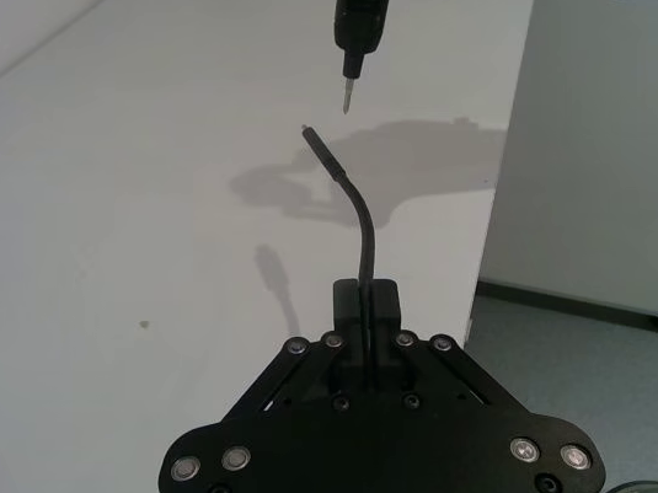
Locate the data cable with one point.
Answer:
(365, 244)

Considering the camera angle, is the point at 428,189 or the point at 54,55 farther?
the point at 54,55

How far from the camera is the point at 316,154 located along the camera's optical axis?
0.363 meters

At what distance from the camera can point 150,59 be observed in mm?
517

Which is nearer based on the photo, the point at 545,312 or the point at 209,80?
the point at 209,80

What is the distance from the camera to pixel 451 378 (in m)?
0.136

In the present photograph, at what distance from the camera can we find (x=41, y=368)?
0.924 ft

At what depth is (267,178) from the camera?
36.4 centimetres

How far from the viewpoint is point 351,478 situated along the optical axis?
3.78 inches

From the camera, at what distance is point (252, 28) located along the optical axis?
53.6 centimetres

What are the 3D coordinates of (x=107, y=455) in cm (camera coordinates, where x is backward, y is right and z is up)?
(-24.4, -11.2, -10.6)

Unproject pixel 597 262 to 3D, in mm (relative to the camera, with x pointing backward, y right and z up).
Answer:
(-1038, 592, -35)

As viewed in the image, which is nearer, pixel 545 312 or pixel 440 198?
pixel 440 198

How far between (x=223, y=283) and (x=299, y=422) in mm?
204

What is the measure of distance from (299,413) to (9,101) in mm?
523

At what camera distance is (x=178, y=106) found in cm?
44.9

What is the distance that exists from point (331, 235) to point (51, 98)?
0.351m

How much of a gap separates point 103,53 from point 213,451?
551 millimetres
